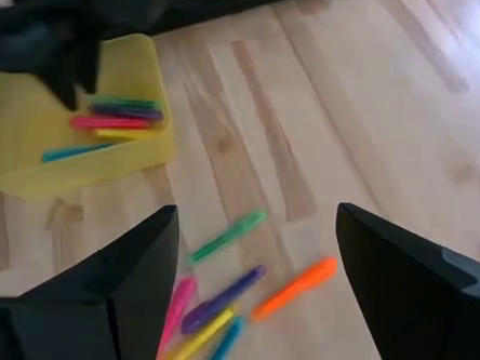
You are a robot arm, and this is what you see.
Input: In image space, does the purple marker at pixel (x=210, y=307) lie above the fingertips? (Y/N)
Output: N.
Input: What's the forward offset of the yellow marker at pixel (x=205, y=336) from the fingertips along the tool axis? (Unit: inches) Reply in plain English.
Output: Approximately 5 inches.
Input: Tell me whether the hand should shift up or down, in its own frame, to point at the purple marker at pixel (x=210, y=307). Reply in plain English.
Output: To aim directly at the purple marker at pixel (x=210, y=307), the end effector must shift, in its own frame, down.
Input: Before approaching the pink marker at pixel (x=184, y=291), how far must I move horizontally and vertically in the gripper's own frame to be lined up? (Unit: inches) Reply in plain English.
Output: Aligning the claw with the pink marker at pixel (x=184, y=291) in gripper coordinates takes 2 inches to the left and 6 inches down.
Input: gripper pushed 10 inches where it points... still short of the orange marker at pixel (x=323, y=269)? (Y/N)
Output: N.
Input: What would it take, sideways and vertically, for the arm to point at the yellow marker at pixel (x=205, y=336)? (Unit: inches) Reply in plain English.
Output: 1 inch to the left and 7 inches down, roughly.
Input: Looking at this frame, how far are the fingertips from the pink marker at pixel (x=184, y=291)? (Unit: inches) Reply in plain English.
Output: I'd put it at 9 inches.
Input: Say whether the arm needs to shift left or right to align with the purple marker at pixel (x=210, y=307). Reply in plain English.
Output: I'm going with left.
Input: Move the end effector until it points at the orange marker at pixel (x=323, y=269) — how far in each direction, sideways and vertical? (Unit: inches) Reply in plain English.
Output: Roughly 3 inches to the right and 6 inches down.
